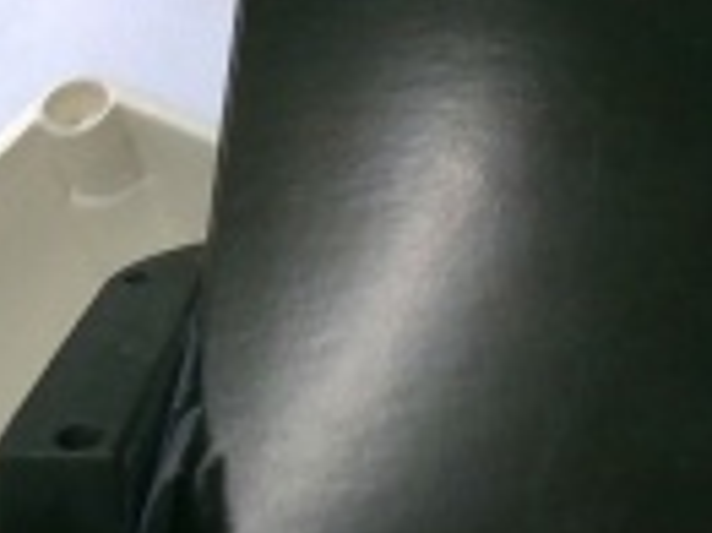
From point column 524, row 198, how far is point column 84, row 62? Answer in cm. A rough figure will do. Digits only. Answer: 34
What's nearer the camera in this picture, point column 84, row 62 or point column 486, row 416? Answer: point column 486, row 416
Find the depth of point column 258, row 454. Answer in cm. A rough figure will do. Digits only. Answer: 8
